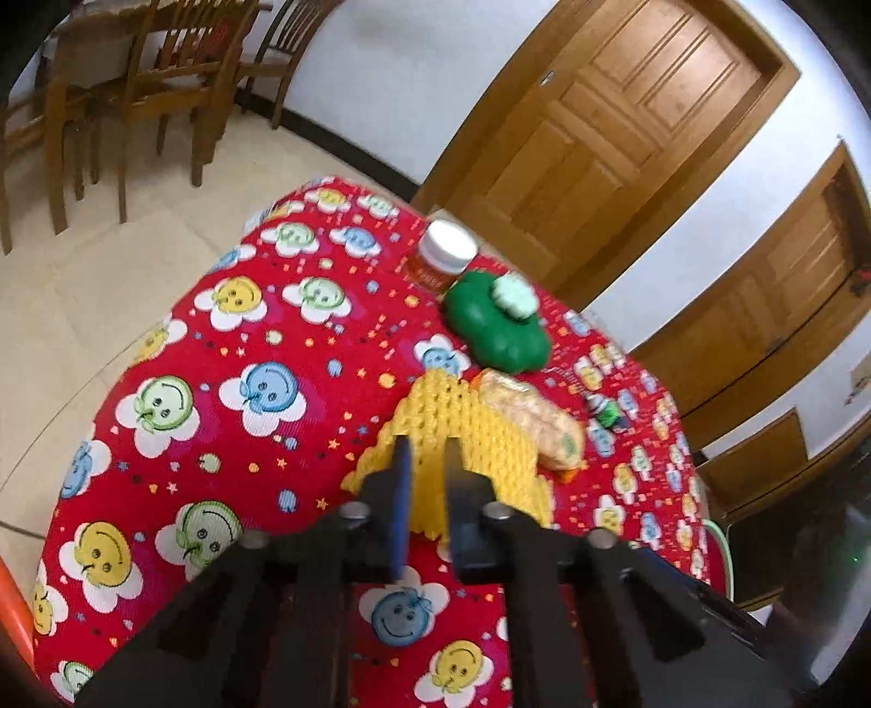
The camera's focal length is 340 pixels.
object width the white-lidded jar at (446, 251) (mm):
39
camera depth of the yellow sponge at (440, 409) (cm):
15.1
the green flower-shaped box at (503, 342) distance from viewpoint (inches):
8.9
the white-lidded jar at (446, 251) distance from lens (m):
0.222
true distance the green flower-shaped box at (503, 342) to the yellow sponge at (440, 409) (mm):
94
